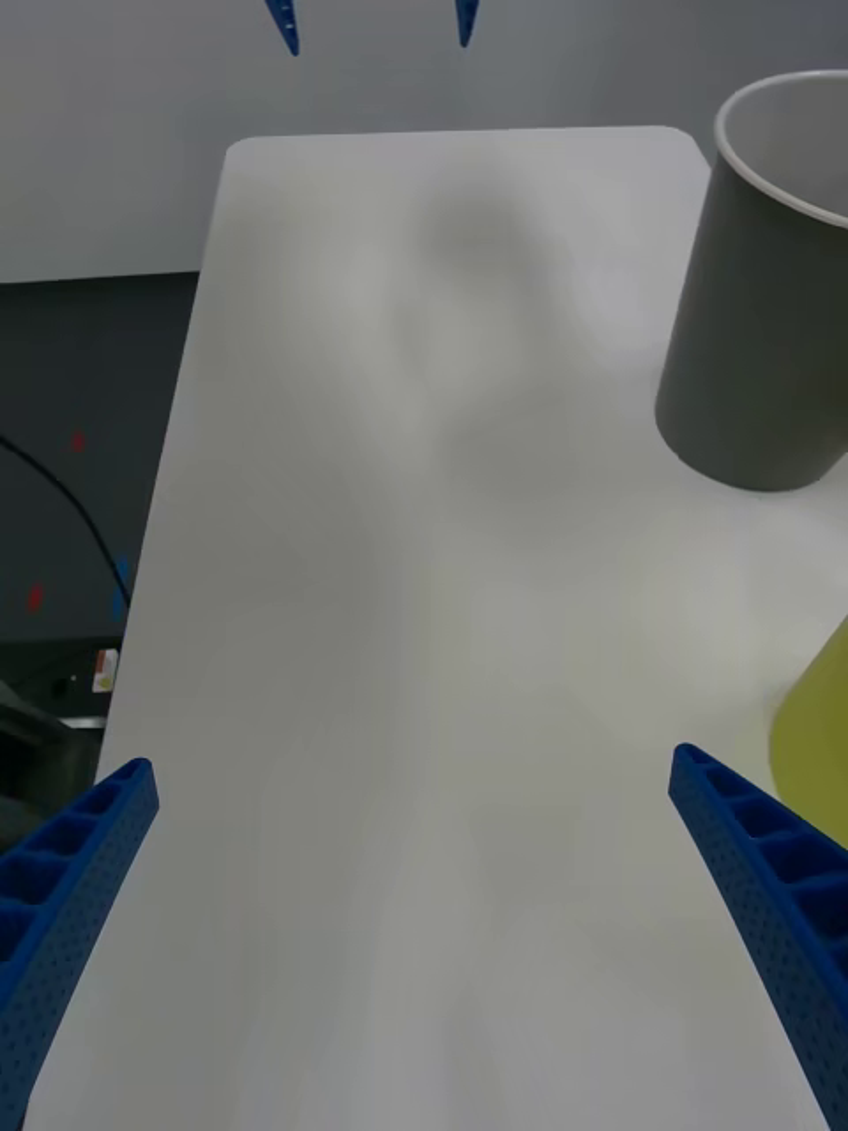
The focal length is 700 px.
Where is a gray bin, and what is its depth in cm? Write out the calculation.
Pixel: (751, 338)
Edge pixels: (751, 85), (751, 490)
Size in pixels = 490 − 85 = 405 px
Real size ≈ 27.9 cm
Distance = focal length × real size / size in pixels = 700 × 27.9 / 405 = 48.2 cm
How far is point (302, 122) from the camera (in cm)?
165.2
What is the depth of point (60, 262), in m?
1.876
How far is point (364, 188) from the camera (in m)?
0.824
